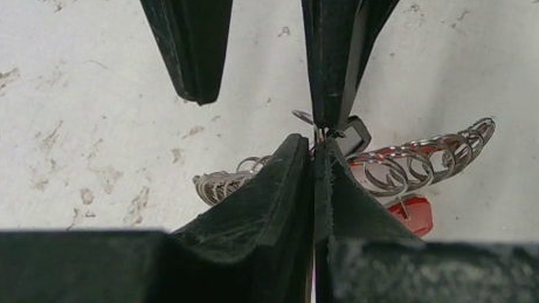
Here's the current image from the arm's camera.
how far from the red tag @ x=415, y=207 are the gripper tips right now
Use cm. A rough figure will do. Spell it out. Eleven centimetres
